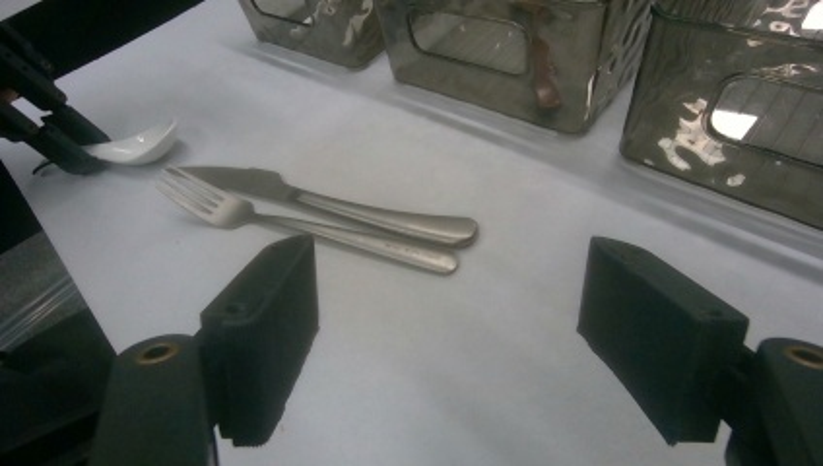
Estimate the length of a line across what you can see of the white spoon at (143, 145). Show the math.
True size ≈ 5.6 cm
Opposite edges: (101, 159), (176, 136)
Apparent size = √((176 - 101)² + (159 - 136)²) = 78 px
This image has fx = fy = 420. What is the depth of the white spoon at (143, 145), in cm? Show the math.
Distance = focal length × true size / apparent size = 420 × 5.6 / 78 = 30.2 cm
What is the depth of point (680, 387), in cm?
7.2
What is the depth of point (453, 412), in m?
0.166
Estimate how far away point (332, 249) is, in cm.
22.7
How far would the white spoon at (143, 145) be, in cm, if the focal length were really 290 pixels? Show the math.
Distance = focal length × true size / apparent size = 290 × 5.6 / 78 = 20.8 cm
